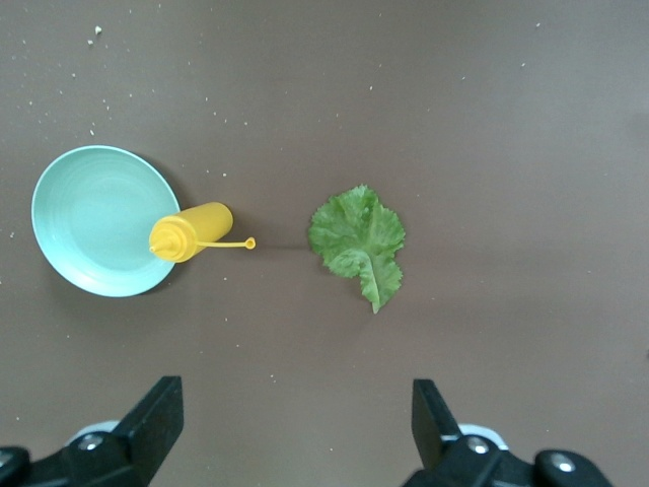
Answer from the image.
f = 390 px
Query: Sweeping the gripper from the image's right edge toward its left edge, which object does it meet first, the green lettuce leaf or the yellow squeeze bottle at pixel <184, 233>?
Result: the green lettuce leaf
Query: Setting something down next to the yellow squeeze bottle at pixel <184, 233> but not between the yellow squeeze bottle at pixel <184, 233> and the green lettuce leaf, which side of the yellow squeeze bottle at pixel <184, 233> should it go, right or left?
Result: left
